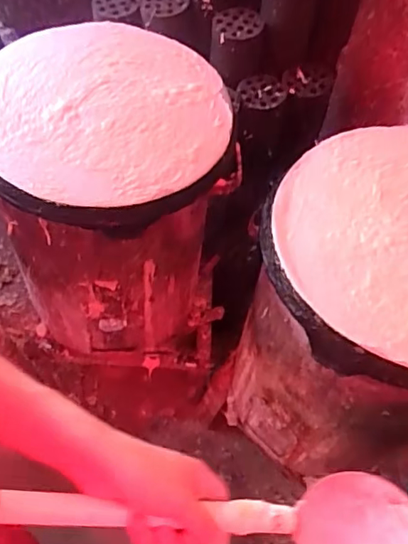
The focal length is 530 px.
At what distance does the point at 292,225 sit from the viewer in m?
0.69

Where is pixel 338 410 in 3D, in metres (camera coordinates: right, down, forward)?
(0.184, 0.195, 0.752)

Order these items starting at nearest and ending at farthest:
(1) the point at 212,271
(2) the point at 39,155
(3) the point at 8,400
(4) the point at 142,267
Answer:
(3) the point at 8,400
(2) the point at 39,155
(4) the point at 142,267
(1) the point at 212,271

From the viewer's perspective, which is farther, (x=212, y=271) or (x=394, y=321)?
(x=212, y=271)

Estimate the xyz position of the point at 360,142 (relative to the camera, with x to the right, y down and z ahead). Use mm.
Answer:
(214, -178, 783)

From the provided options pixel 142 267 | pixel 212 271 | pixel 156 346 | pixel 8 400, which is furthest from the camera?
pixel 212 271

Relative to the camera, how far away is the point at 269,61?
1111 mm

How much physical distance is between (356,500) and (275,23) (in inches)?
36.02

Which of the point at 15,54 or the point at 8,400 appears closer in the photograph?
the point at 8,400

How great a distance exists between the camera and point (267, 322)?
0.77 meters

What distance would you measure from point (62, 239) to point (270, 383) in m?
0.39

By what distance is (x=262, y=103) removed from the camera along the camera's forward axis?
1.10 metres

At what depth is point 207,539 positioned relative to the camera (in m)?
0.38

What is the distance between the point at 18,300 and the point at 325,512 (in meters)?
1.25

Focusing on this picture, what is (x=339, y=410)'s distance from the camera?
2.462ft

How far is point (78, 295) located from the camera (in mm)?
876

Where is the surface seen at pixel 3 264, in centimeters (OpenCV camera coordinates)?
(-60.0, -2.2, 151.8)

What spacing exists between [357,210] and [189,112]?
278 millimetres

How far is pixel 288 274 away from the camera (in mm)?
648

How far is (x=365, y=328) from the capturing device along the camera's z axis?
61.4 cm

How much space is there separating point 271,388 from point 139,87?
1.647 feet

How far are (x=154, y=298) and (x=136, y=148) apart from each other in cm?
28.9

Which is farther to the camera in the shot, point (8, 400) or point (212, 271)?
point (212, 271)
